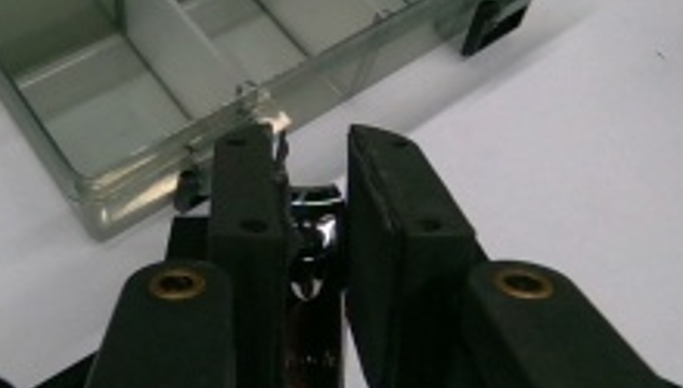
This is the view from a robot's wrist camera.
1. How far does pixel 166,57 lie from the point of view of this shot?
approximately 200 mm
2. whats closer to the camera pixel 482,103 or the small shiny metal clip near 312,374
the small shiny metal clip near 312,374
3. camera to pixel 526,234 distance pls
approximately 220 mm
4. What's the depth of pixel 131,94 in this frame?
approximately 210 mm
